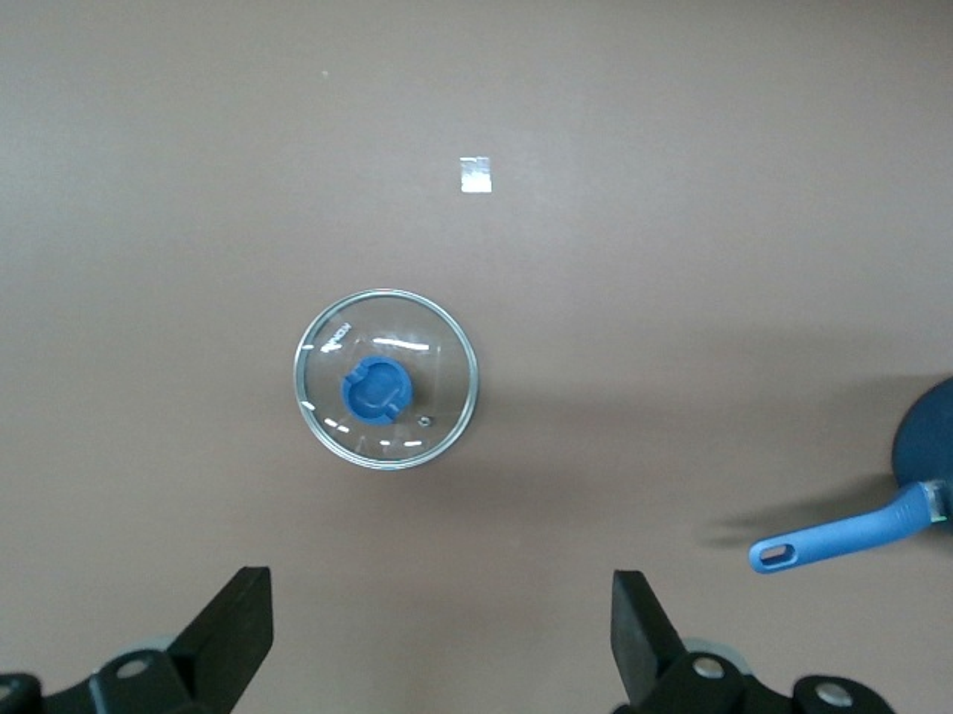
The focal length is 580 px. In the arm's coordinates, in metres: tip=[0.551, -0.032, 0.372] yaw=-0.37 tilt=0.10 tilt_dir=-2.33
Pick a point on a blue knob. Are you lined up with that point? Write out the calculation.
Blue knob: at (375, 390)
Going straight down, the gripper lands at: (485, 357)
Error right in the picture: about -0.093 m
Error up in the picture: about -0.019 m
Picture right, in the arm's axes = (cos(yaw), sin(yaw)) = (cos(-0.37), sin(-0.37)) = (0.932, -0.362)
Picture up, in the arm's axes = (-sin(yaw), cos(yaw)) = (0.362, 0.932)
Move = error right * picture right + error up * picture up = -0.093 * (0.932, -0.362) + (-0.019) * (0.362, 0.932) = (-0.094, 0.016) m
Target = tip + move = (0.551, -0.032) + (-0.094, 0.016) = (0.457, -0.016) m
Length of the move = sqrt((-0.094)^2 + 0.016^2) = 0.095 m
Lined up (within 0.02 m)? 0.095 >= 0.02, so no
